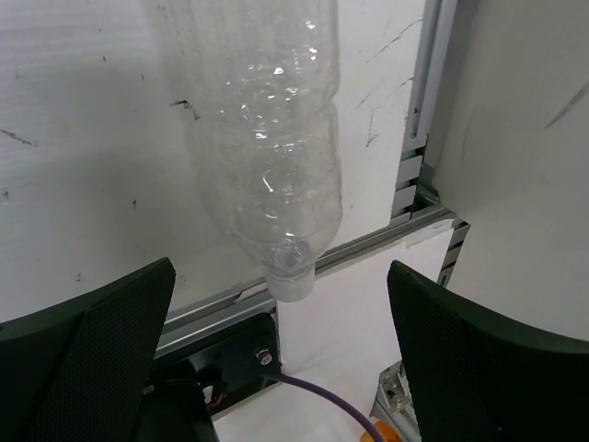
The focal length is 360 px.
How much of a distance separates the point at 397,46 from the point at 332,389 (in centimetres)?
36.4

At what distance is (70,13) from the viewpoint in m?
0.132

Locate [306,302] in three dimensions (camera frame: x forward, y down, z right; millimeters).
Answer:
(301, 63, 9)

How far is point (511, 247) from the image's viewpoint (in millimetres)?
327

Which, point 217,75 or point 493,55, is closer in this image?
point 217,75

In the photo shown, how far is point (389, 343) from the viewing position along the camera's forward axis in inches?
17.04

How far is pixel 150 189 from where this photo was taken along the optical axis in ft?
0.600

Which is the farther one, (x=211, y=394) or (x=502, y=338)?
(x=211, y=394)

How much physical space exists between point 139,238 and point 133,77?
0.274 ft

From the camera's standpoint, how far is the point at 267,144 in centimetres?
20.4

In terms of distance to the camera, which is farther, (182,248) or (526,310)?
(526,310)

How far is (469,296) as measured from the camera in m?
0.391

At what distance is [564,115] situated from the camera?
0.254m

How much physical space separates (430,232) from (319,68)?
21.1cm

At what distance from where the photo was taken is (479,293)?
14.89 inches

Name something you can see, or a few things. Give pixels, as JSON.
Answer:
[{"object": "clear label-less bottle", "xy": [277, 157]}]

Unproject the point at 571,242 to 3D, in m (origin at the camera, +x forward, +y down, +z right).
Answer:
(0.279, 0.013, 0.217)
